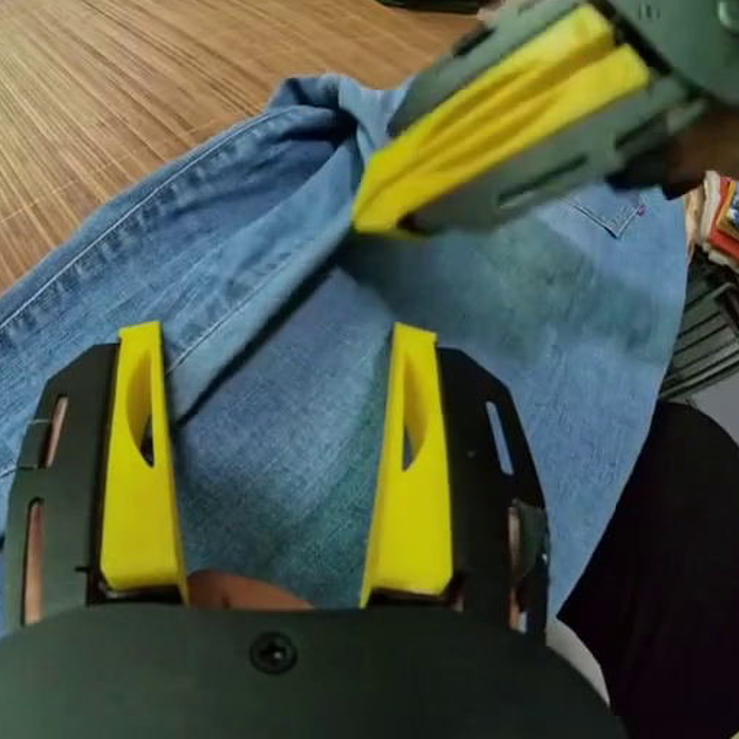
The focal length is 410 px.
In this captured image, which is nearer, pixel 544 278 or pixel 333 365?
pixel 333 365

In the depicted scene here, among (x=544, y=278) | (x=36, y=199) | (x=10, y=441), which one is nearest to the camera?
(x=10, y=441)

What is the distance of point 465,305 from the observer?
0.347 metres

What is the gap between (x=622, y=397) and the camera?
14.92 inches

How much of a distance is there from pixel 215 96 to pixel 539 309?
0.413 metres

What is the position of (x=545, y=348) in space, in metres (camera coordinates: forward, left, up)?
(0.367, -0.163, 0.017)

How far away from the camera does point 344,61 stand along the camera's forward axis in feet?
1.645

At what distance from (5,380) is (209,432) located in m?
0.134

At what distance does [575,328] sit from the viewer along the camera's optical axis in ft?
1.289

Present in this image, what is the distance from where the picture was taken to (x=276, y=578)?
0.701 ft

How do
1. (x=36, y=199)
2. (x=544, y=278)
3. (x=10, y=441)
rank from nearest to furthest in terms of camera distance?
(x=10, y=441) → (x=36, y=199) → (x=544, y=278)

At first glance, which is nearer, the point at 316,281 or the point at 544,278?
the point at 316,281

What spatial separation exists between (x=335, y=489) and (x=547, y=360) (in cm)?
22.9

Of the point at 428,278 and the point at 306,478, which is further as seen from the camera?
the point at 428,278

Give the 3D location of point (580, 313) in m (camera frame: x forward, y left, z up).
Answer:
(0.404, -0.221, 0.053)

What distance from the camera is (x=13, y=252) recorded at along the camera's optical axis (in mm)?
226

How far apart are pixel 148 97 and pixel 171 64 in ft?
0.285

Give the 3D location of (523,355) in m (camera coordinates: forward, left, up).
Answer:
(0.351, -0.135, 0.010)

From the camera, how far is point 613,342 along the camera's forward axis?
1.332 feet

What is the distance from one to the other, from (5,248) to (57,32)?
425 mm

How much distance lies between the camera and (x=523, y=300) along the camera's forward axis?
37.8cm

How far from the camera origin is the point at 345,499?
9.63 inches

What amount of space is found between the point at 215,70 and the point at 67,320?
0.388m
